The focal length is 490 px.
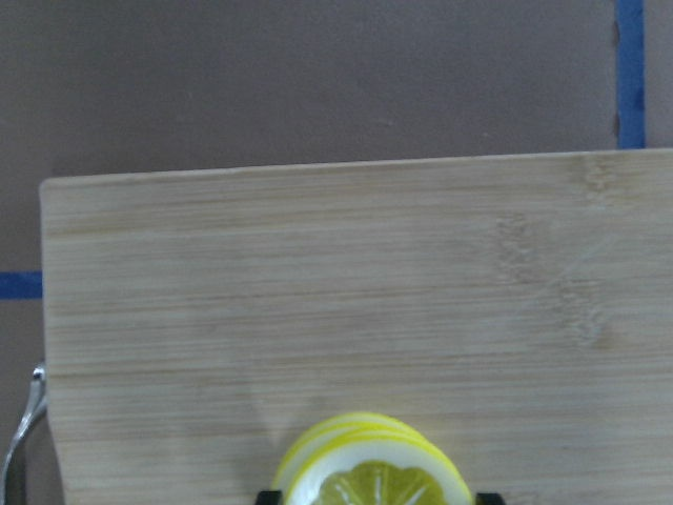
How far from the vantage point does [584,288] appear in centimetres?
16.2

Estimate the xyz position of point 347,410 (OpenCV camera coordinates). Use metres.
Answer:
(0.003, 0.053, 0.162)

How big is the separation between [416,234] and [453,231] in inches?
0.48

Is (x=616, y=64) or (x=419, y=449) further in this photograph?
(x=616, y=64)

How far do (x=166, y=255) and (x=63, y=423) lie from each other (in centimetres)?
6.6

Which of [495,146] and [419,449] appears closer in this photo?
[419,449]

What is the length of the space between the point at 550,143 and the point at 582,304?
0.06 m

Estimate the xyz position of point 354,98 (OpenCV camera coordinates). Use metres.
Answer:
(0.006, -0.056, 0.177)

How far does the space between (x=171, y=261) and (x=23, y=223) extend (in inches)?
2.50

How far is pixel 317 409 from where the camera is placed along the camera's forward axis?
6.37 inches

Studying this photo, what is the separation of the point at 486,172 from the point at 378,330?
0.06 m

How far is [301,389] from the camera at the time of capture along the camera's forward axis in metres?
0.16

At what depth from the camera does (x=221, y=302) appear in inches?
6.37

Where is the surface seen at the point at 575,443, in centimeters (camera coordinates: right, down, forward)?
(7.9, 6.4, 16.2)

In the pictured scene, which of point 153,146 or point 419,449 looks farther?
point 153,146

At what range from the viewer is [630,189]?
0.16 meters

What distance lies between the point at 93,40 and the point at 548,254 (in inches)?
7.04

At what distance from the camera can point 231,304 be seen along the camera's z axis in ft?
0.53

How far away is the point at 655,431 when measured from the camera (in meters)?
0.16

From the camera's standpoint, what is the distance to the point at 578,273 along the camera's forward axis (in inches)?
6.36

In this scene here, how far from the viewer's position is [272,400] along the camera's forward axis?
0.16 m
